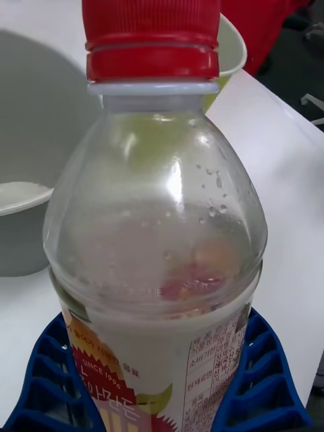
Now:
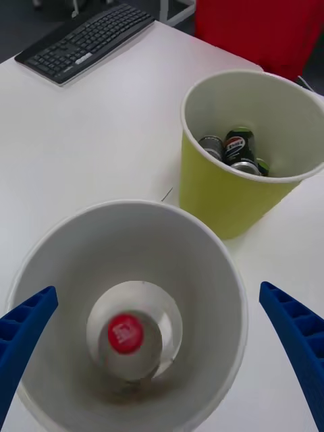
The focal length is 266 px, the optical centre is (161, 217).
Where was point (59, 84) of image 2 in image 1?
out of view
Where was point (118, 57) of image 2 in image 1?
out of view
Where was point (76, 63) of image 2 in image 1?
out of view
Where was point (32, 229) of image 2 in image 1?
out of view
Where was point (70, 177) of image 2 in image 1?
out of view
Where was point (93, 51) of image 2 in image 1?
out of view
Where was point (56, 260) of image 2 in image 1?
out of view
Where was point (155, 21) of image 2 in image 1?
out of view
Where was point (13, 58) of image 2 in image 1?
out of view
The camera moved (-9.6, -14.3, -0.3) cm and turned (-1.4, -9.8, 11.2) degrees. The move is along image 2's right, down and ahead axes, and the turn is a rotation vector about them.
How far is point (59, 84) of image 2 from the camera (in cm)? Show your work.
In image 1: out of view, so can't triangulate
Depth by eye ≈ 68.7 cm
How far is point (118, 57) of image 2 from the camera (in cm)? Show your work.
In image 1: out of view, so can't triangulate
Depth by eye ≈ 76.7 cm
